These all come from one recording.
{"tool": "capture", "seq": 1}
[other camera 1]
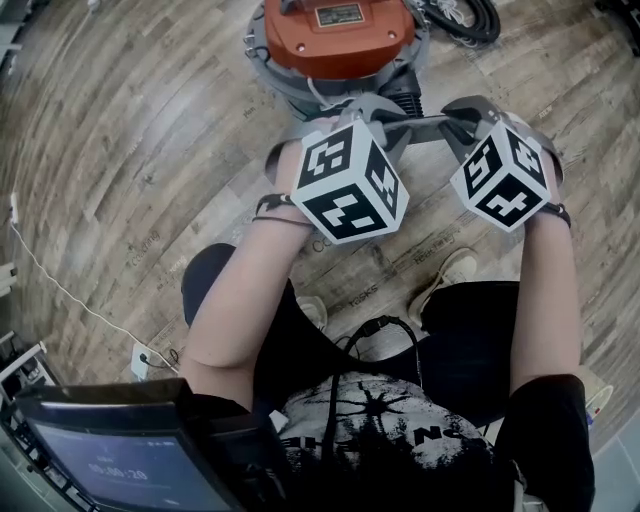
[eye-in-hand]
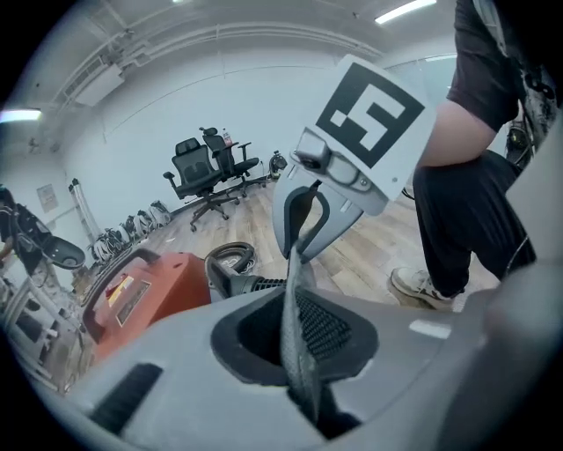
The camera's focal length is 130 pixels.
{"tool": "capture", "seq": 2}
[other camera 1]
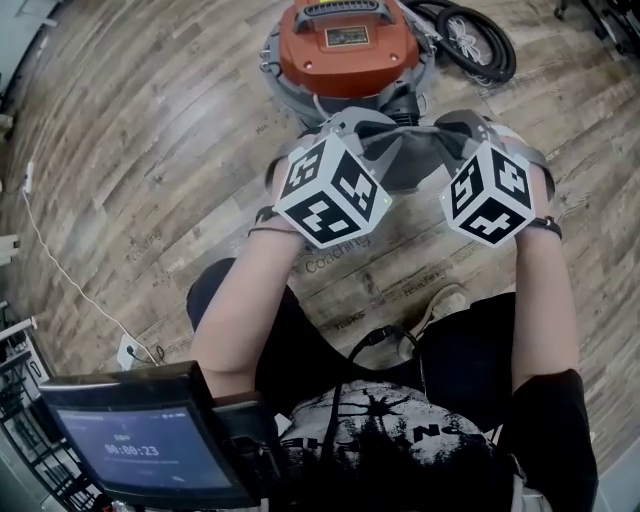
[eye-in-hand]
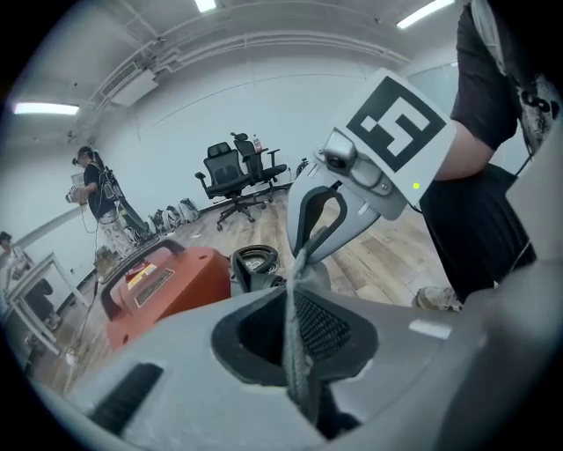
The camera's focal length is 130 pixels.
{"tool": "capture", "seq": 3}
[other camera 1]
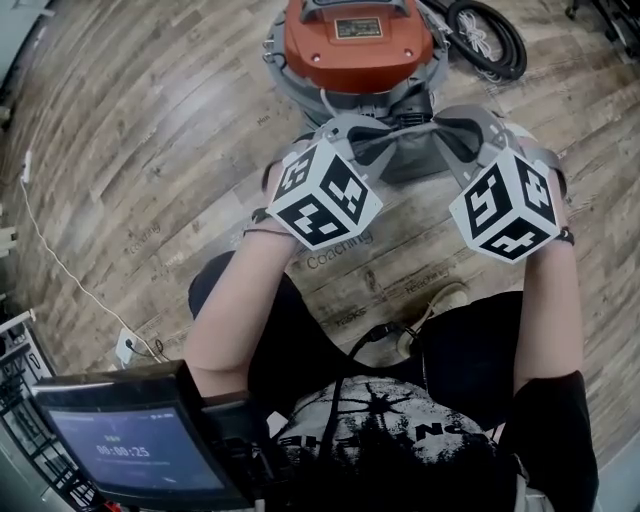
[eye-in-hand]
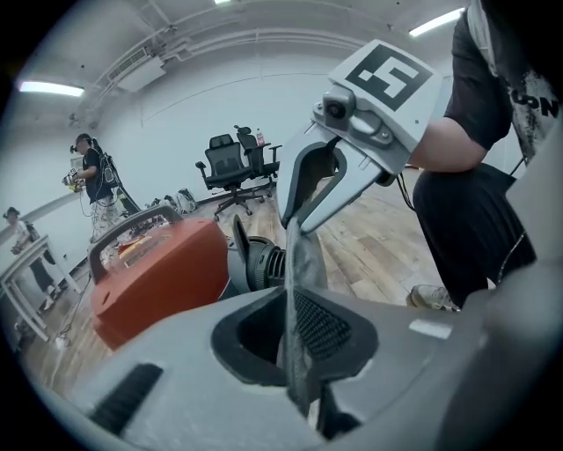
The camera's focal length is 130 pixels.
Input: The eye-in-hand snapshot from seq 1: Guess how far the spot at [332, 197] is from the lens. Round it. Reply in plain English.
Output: I'd estimate 0.13 m.
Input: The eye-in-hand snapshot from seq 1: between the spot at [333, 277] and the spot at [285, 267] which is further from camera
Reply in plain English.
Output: I'd go with the spot at [285, 267].
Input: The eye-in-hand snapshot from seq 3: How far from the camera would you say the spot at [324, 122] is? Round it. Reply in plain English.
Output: The camera is 0.11 m from the spot at [324, 122].
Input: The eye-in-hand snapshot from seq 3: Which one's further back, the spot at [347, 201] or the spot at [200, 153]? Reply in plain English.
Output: The spot at [200, 153] is farther.
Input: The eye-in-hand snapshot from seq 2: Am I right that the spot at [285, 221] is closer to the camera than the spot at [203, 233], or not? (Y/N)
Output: Y
